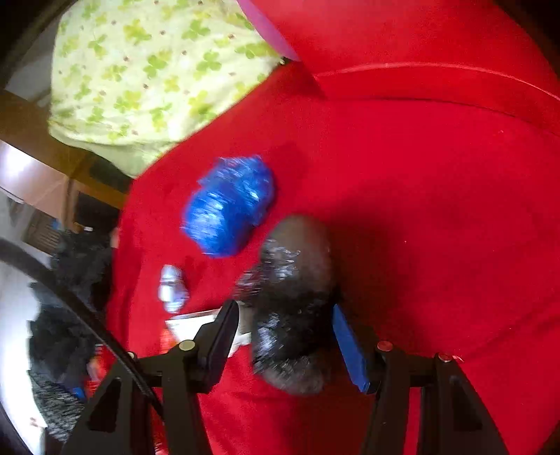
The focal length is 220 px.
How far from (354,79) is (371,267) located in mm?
178

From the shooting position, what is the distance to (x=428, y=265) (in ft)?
0.36

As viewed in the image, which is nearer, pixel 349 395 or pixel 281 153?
pixel 349 395

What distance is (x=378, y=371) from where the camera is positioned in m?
0.07

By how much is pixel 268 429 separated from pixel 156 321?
0.31 metres

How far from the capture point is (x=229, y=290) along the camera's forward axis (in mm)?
218

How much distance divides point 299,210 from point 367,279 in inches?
3.40

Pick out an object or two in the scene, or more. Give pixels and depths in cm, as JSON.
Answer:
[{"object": "dark crumpled wrapper", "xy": [294, 305], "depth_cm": 11.4}]

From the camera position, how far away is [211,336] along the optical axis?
83mm

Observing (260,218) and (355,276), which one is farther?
(260,218)

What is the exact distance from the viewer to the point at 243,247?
20.7 cm

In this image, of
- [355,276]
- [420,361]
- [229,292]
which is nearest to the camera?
[420,361]

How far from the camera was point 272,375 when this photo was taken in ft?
0.39

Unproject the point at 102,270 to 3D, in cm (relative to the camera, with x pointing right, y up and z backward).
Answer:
(-64.8, -8.4, -56.6)

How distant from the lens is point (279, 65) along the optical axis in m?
0.48

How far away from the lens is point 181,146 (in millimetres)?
523

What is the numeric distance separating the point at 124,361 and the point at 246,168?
18.1 centimetres

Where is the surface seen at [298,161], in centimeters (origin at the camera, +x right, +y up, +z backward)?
(1.5, 8.8, -20.9)
